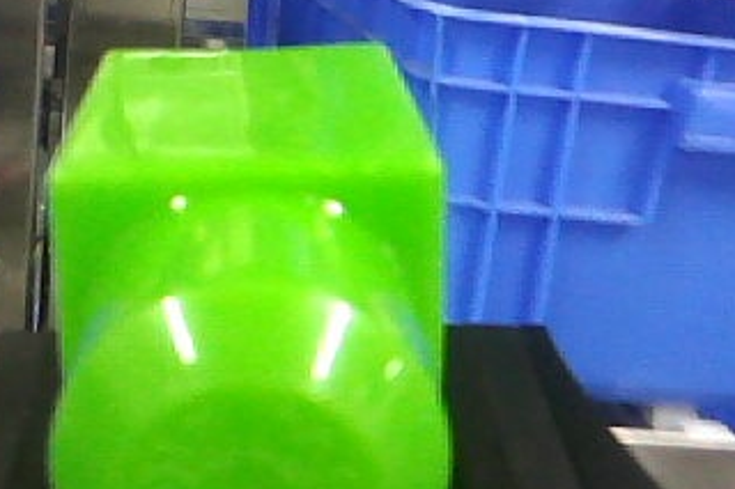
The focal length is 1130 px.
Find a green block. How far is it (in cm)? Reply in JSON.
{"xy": [253, 446], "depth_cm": 7.8}
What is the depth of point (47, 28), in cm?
49.6
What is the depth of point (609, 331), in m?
0.496
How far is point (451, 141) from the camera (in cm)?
46.2
